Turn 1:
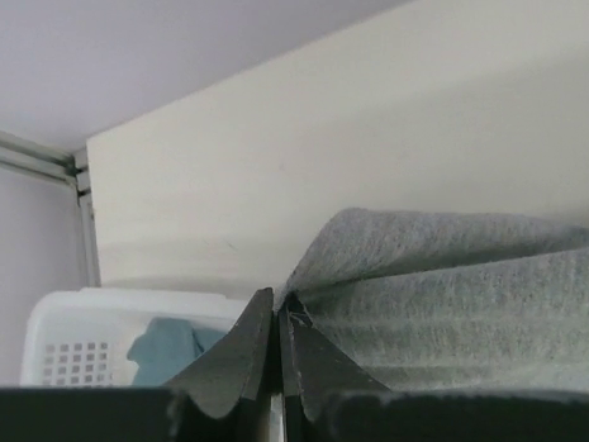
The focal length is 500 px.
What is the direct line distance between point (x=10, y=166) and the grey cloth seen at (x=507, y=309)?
540 mm
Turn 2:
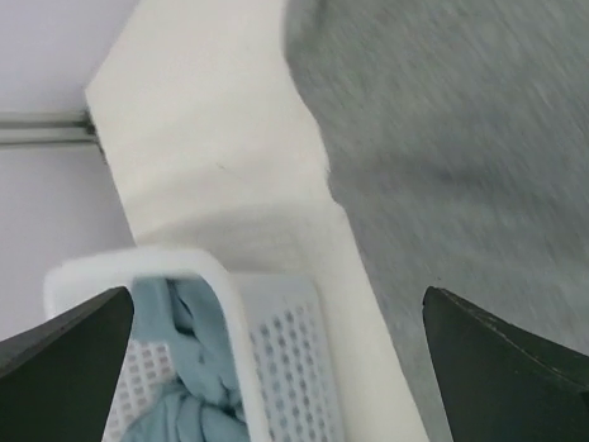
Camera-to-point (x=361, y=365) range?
325 mm
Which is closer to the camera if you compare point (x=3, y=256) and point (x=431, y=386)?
point (x=431, y=386)
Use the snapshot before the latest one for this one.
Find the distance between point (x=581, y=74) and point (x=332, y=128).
203 mm
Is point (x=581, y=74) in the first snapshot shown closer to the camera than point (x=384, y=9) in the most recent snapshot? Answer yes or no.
no
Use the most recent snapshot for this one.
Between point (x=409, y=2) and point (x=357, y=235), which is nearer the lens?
point (x=409, y=2)
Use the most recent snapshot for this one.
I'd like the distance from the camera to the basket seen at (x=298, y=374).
294 mm
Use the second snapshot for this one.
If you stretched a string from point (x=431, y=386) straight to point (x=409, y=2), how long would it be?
214 mm
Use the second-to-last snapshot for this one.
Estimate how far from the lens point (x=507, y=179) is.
400 mm
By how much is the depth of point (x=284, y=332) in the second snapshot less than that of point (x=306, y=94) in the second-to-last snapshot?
195 mm
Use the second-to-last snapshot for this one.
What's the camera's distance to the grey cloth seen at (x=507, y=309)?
200 mm
